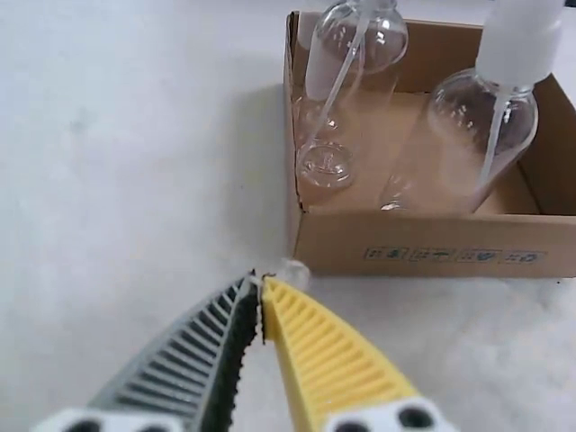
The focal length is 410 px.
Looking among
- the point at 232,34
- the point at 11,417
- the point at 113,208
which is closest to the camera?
the point at 11,417

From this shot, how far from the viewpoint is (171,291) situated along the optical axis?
233mm

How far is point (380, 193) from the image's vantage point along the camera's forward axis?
0.289 m

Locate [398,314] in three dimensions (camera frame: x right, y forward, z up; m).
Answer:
(0.064, 0.238, -0.057)

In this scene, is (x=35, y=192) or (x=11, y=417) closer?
(x=11, y=417)

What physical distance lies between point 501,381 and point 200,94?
0.957 feet

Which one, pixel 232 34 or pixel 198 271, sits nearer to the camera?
pixel 198 271

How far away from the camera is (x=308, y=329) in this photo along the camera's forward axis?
0.108 meters

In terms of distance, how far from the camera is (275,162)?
299 millimetres

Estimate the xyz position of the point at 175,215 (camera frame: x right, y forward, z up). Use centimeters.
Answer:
(-7.4, 26.5, 0.1)

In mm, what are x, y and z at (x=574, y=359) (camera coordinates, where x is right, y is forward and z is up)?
(160, 227, -79)

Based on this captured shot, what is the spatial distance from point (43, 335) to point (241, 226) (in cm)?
12.3

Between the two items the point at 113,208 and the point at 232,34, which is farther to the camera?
the point at 232,34

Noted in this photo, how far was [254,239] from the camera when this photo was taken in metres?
0.258

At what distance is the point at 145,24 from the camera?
0.396 meters

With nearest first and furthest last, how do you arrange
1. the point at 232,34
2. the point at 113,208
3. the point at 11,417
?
the point at 11,417, the point at 113,208, the point at 232,34

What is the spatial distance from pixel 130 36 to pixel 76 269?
0.248 m

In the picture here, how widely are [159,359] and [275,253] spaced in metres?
0.162

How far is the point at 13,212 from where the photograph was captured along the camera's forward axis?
0.853ft

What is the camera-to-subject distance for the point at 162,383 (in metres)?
0.086

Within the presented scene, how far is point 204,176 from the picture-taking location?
11.25 inches

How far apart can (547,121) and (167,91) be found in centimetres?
29.0

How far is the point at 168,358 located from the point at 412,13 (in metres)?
0.461
